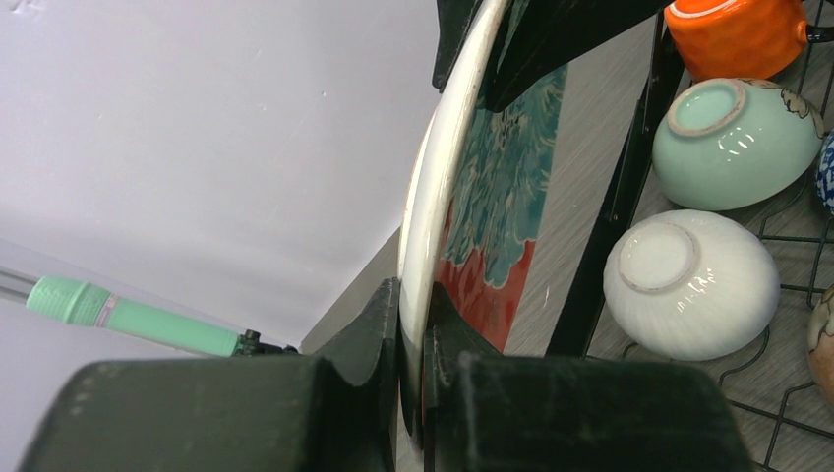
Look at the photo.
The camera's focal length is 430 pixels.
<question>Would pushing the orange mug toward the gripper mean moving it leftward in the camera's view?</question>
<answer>yes</answer>
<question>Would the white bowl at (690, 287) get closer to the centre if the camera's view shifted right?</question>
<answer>yes</answer>
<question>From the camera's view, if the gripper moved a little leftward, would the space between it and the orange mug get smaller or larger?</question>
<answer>larger</answer>
